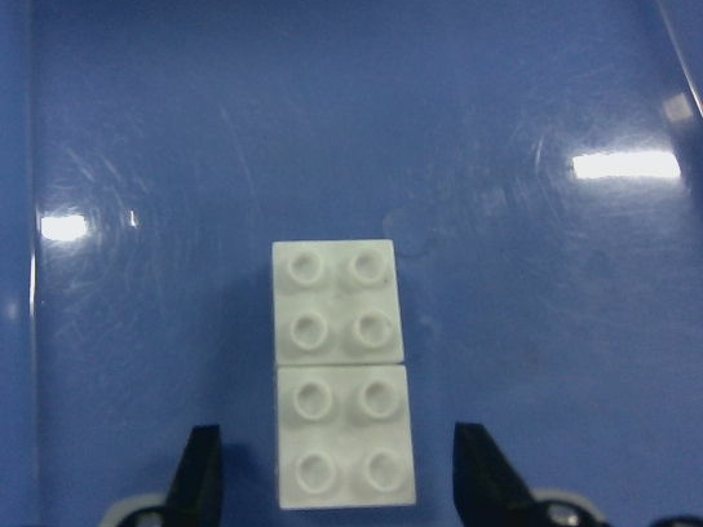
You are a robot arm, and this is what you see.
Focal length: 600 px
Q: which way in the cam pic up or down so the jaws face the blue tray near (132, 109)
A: Up
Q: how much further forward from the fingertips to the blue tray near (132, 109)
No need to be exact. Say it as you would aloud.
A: Thirty-eight millimetres
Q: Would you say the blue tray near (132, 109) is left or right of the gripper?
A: Left
